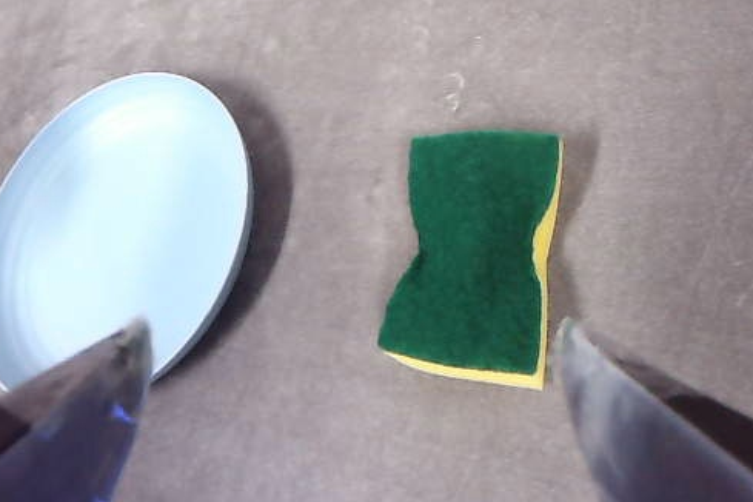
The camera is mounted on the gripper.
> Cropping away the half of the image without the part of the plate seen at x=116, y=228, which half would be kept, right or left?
Left.
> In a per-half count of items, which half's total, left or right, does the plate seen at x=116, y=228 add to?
Left.
